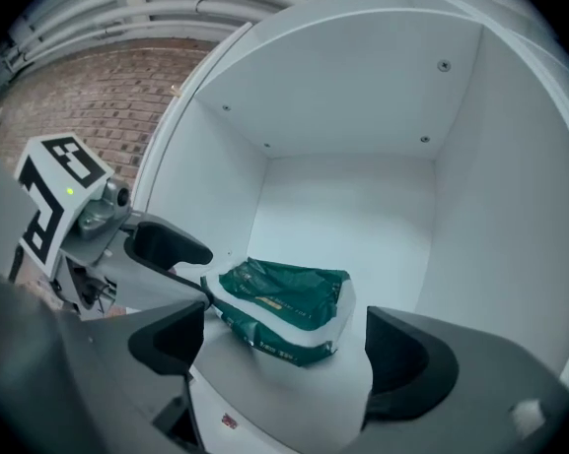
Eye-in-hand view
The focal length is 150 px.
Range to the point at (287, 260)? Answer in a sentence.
It's roughly 30.8 centimeters from the lens.

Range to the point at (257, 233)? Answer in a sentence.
It's roughly 36.1 centimeters from the lens.

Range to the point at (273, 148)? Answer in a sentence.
It's roughly 32.9 centimeters from the lens.

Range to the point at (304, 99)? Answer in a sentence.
It's roughly 17.8 centimeters from the lens.

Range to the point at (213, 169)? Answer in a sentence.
It's roughly 25.8 centimeters from the lens.

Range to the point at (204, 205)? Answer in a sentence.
It's roughly 25.7 centimeters from the lens.

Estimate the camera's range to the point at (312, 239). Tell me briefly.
About 28.7 centimeters from the camera.

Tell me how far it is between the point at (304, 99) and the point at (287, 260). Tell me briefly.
~28.6 centimeters

